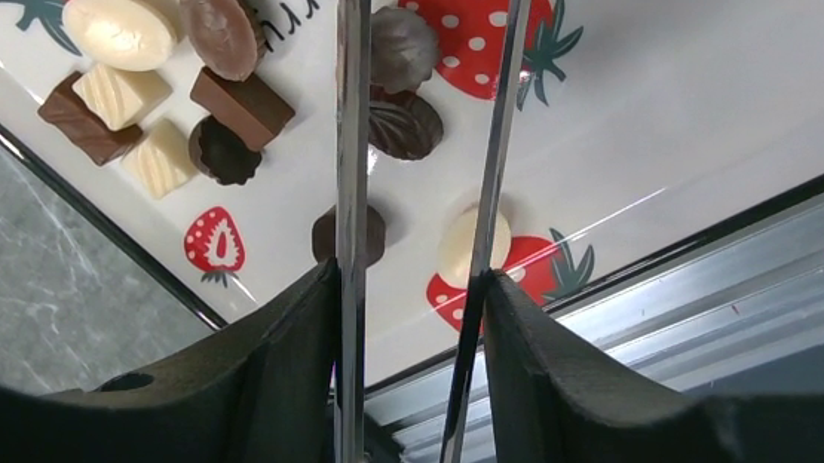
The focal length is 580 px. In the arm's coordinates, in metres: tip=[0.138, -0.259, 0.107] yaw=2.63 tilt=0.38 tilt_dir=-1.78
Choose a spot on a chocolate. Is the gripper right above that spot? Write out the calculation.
Chocolate: pixel (66, 109)
Going straight down, the gripper lands at: (451, 133)
Error right in the image ≈ -0.157 m
Error up in the image ≈ 0.007 m
Image right, in the arm's axes = (cos(yaw), sin(yaw)) = (cos(2.63), sin(2.63)) = (-0.872, 0.490)
Image up, in the arm's axes = (-sin(yaw), cos(yaw)) = (-0.490, -0.872)
Move = error right × image right + error up × image up = -0.157 × (-0.872, 0.490) + 0.007 × (-0.490, -0.872) = (0.133, -0.083) m
Goal = tip + move = (0.138, -0.259) + (0.133, -0.083) = (0.271, -0.342) m
Distance to move = √(0.133² + (-0.083)²) = 0.157 m
Lined up (within 0.02 m)? 0.157 ≥ 0.02, so no
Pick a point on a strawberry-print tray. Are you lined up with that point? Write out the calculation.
Strawberry-print tray: pixel (719, 45)
Going straight down, the gripper lands at: (451, 133)
Error right in the image ≈ 0.093 m
Error up in the image ≈ 0.039 m
Image right, in the arm's axes = (cos(yaw), sin(yaw)) = (cos(2.63), sin(2.63)) = (-0.872, 0.490)
Image up, in the arm's axes = (-sin(yaw), cos(yaw)) = (-0.490, -0.872)
Move = error right × image right + error up × image up = 0.093 × (-0.872, 0.490) + 0.039 × (-0.490, -0.872) = (-0.100, 0.012) m
Goal = tip + move = (0.138, -0.259) + (-0.100, 0.012) = (0.038, -0.247) m
Distance to move = √((-0.100)² + 0.012²) = 0.101 m
Lined up (within 0.02 m)? 0.101 ≥ 0.02, so no
